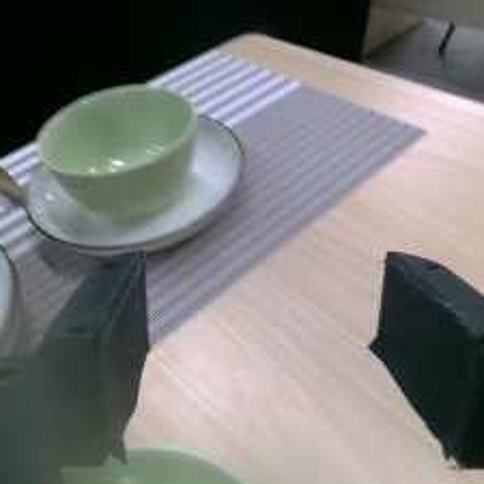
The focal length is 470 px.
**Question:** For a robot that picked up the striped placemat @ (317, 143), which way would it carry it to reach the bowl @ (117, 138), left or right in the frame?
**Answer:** left

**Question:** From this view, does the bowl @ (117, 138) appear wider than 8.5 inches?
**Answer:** no

